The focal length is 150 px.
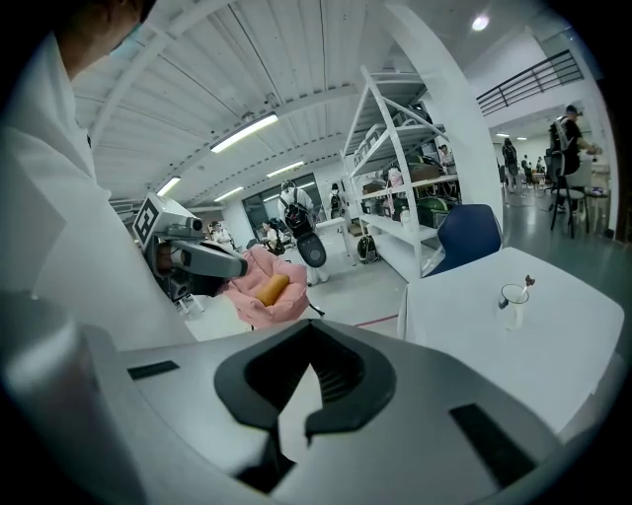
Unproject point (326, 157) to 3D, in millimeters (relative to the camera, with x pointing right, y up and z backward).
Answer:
(374, 3026, -4473)

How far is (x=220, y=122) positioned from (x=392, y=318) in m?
3.508

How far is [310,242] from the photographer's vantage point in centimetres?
181.8

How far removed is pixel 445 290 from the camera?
42.5 cm

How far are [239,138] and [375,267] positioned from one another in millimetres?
2956

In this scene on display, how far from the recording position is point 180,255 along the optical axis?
0.156 meters

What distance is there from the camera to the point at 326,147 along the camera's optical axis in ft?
13.211

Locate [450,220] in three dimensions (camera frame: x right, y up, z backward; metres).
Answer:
(0.975, 0.207, -0.849)

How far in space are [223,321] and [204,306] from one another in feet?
3.565

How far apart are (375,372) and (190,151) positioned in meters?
3.669

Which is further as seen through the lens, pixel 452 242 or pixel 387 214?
pixel 387 214

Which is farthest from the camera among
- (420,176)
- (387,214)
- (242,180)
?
(242,180)

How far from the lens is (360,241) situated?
94.60 inches

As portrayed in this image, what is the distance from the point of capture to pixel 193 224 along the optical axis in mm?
198

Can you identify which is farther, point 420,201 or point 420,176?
point 420,201

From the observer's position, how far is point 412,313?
49.3 cm

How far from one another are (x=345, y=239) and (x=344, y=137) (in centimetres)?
335.1

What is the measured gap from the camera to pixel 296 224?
1.838m

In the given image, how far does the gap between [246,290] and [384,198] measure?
2.064 metres

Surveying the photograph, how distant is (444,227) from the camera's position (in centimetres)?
88.9

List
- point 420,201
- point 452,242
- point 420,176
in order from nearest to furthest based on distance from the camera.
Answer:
point 452,242
point 420,176
point 420,201

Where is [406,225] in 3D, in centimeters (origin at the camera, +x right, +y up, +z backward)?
(84.4, 22.0, -125.2)

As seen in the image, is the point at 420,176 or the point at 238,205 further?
the point at 238,205
